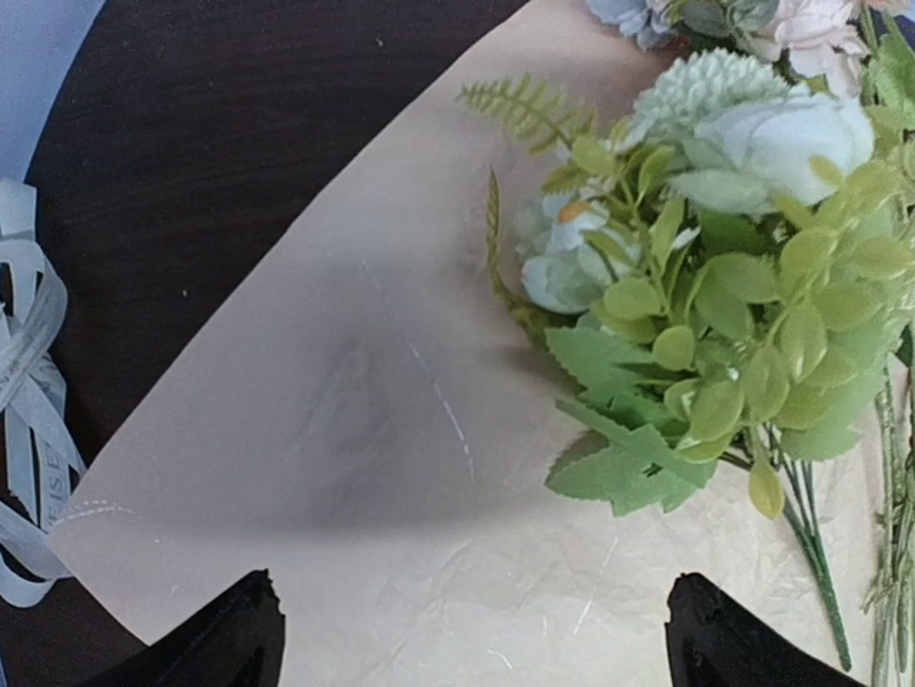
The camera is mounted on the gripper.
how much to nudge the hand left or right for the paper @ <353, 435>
Left: 4.6 cm.
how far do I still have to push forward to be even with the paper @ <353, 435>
About 8.6 cm.
